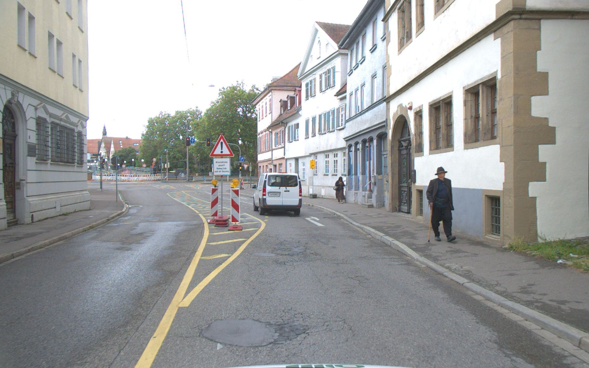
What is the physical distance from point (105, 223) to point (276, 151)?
35.8m

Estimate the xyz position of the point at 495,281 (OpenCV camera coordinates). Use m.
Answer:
(2.97, 1.46, 7.52)

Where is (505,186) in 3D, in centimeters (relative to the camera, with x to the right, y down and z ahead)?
(434, 11, 1046)

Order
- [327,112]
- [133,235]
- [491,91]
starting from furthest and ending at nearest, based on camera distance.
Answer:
1. [327,112]
2. [133,235]
3. [491,91]

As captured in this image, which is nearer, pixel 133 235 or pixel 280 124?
pixel 133 235

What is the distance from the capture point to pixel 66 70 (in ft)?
69.7

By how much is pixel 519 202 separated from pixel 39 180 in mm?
16167

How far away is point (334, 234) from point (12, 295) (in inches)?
379

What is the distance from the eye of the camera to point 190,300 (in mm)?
6478

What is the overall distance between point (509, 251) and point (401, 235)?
3.95 meters

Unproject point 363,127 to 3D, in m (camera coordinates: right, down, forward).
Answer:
(3.50, -2.80, 27.12)

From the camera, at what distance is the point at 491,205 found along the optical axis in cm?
1119

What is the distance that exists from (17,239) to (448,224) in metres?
10.9

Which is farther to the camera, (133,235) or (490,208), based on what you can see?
(133,235)

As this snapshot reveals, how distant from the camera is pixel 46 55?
1934 centimetres

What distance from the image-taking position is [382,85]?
2313 centimetres

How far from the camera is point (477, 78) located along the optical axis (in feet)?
39.5

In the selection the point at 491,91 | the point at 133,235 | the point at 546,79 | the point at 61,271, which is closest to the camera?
the point at 61,271

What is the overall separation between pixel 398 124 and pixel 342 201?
11598mm

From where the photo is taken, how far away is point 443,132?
47.7 ft

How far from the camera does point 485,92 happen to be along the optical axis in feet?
38.6

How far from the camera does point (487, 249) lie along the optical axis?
10.3m

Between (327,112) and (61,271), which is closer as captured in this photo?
(61,271)
